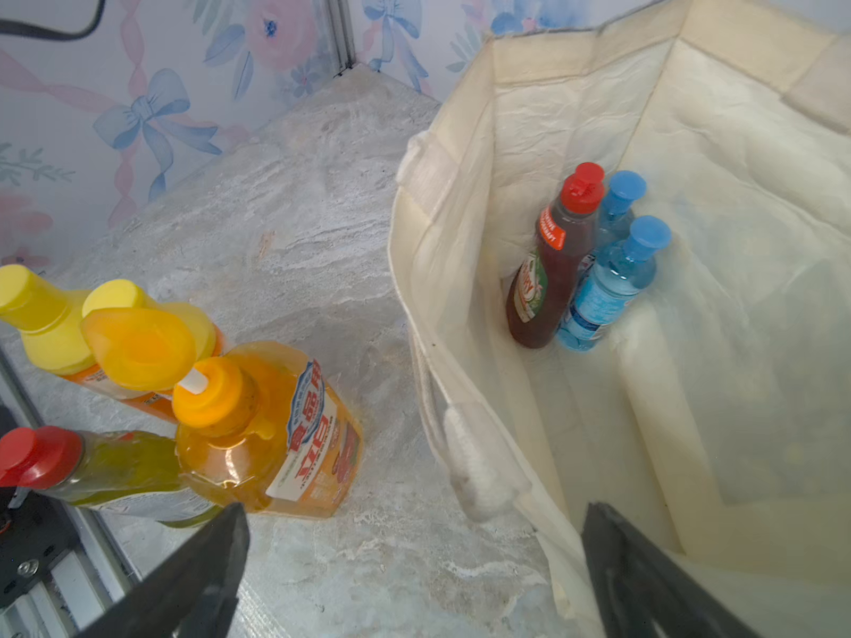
By how much should the gripper move forward to bring its tips level with the brown red-capped dish soap bottle at 549,277? Roughly is fine. Answer in a sentence.
The gripper's remaining advance to be level with the brown red-capped dish soap bottle at 549,277 is 246 mm.
What's the remaining forward stroke to the orange pump bottle at 267,431? Roughly is fine. Answer in a sentence.
Along the gripper's pointing direction, the orange pump bottle at 267,431 lies ahead of the fingertips by 85 mm.
In this wrist-cam shot, is the orange pump bottle at 267,431 on the left or the right side of the fingers? Answer in a sentence.
The side of the gripper that the orange pump bottle at 267,431 is on is the left.
What lateral offset do the fingertips have to make up to be aligned with the brown red-capped dish soap bottle at 549,277? Roughly is fine. Answer in a sentence.
The left/right displacement of the brown red-capped dish soap bottle at 549,277 relative to the tool tip is 111 mm to the right.
